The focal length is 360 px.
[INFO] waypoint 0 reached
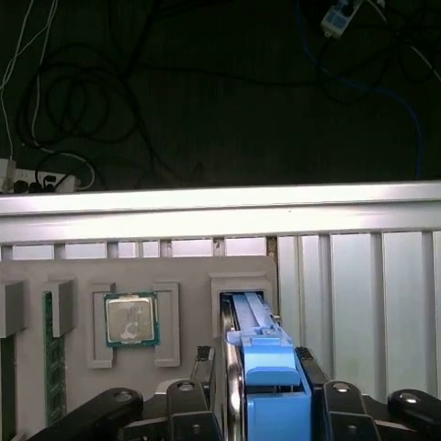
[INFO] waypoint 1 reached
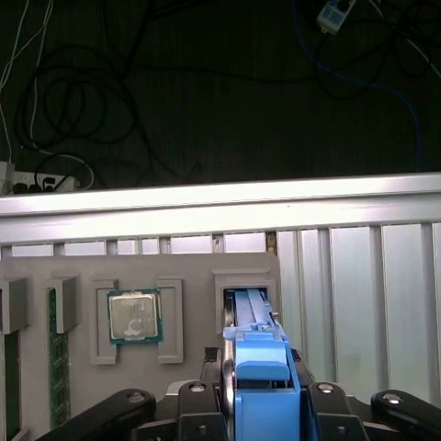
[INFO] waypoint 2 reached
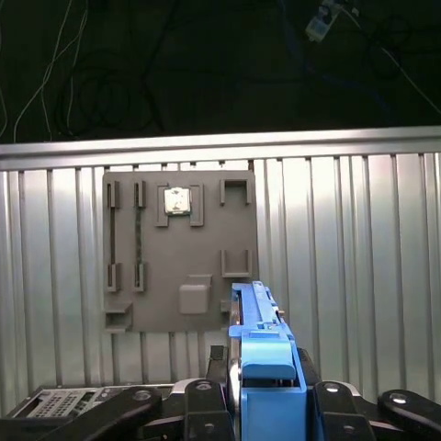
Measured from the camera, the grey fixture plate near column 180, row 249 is 19 inches away.
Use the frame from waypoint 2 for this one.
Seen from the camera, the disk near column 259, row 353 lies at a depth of 4 inches.
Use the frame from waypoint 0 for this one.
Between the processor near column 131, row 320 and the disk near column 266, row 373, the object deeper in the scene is the processor.
